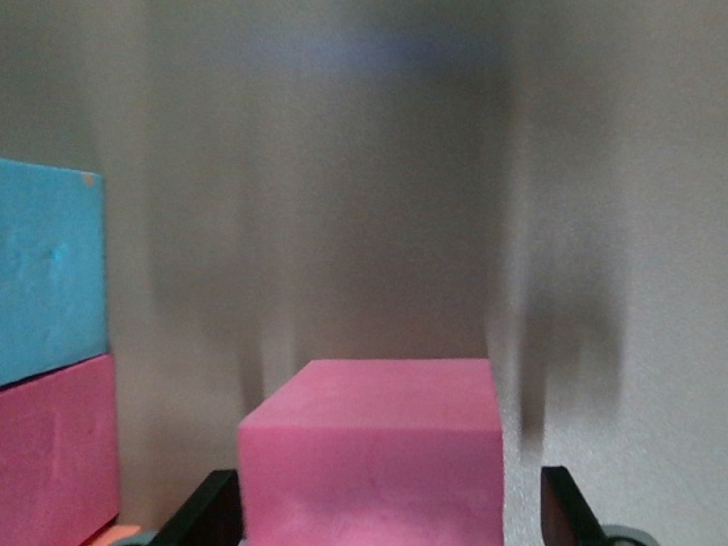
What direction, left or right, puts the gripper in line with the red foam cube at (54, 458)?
Left
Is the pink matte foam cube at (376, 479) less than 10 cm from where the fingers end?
Yes
